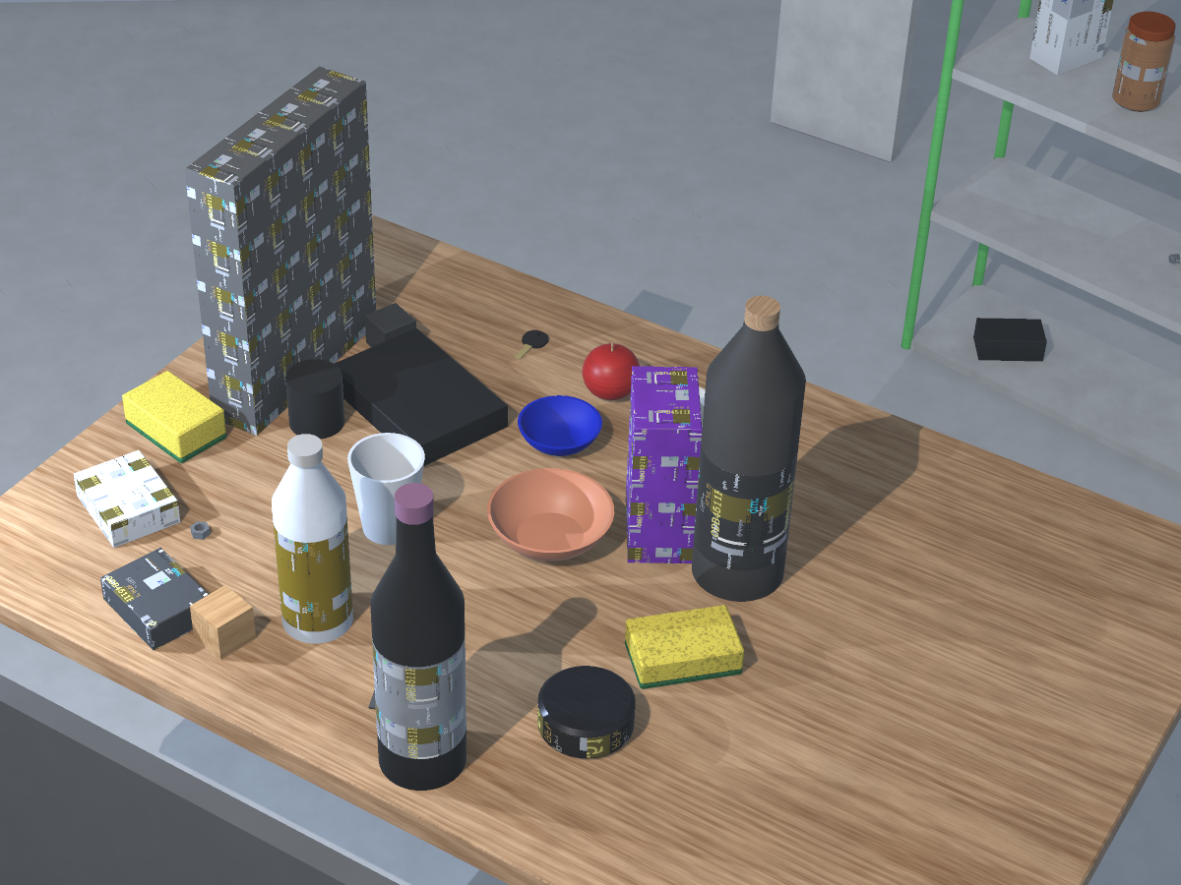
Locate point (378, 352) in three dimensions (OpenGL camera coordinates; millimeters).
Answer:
(-221, 94, -2278)

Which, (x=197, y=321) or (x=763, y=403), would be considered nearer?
(x=763, y=403)

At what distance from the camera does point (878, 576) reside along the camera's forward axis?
2081 millimetres

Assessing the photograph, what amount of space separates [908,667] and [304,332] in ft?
2.307

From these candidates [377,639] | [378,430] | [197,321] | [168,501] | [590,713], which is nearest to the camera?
[377,639]

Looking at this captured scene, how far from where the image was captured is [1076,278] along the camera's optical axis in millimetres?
3397

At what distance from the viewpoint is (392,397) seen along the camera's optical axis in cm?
222.1

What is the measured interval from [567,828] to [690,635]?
0.752 feet

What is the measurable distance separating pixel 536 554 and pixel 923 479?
0.416 m

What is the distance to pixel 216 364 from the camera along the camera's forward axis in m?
2.182

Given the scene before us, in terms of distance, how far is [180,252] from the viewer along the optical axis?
3864 millimetres

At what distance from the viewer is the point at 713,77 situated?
437.4 centimetres

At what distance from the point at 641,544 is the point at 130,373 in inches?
68.44

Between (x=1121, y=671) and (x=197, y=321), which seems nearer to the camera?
(x=1121, y=671)

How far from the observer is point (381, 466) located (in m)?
2.102

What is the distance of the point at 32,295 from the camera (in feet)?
12.316

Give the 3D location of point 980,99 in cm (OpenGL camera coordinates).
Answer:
(77.2, 67.9, -433.5)
